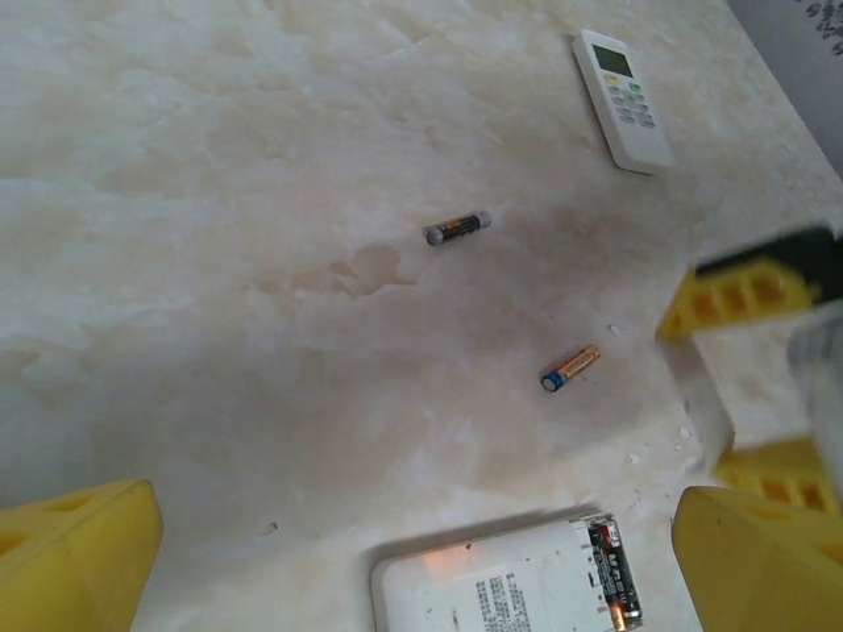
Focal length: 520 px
<question>Is the dark battery @ (610, 558) less than 8 cm from where the fingers end?</question>
<answer>no</answer>
<question>What's the distance from the claw tips to the remote @ (634, 131)? Answer in centimetres. No need to be exact. Just the number.</question>
<answer>38</answer>
